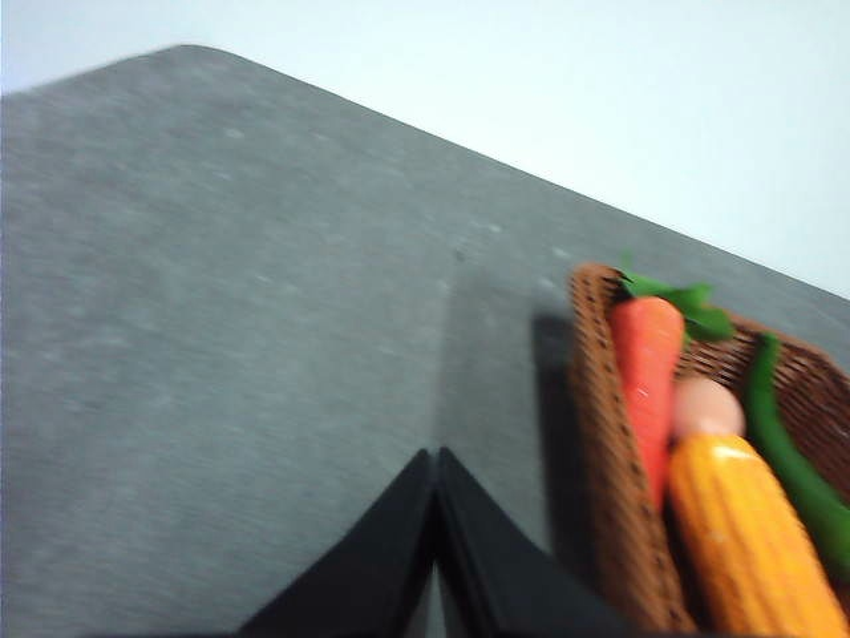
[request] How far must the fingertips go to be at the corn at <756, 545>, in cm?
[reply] 18.9 centimetres
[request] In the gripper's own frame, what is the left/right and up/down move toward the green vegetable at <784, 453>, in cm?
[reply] Right by 19.9 centimetres / down by 12.3 centimetres
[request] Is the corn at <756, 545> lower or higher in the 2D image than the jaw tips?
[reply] Lower
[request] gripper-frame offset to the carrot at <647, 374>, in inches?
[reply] Right by 4.5 inches / down by 2.8 inches / forward by 7.6 inches
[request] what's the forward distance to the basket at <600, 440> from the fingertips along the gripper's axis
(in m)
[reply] 0.121 metres
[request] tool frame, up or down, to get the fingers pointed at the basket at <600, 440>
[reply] Down
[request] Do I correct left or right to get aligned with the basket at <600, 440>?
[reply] Right
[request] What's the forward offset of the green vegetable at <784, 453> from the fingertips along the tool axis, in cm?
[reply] 19.4 centimetres
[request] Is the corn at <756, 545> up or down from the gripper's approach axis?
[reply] Down
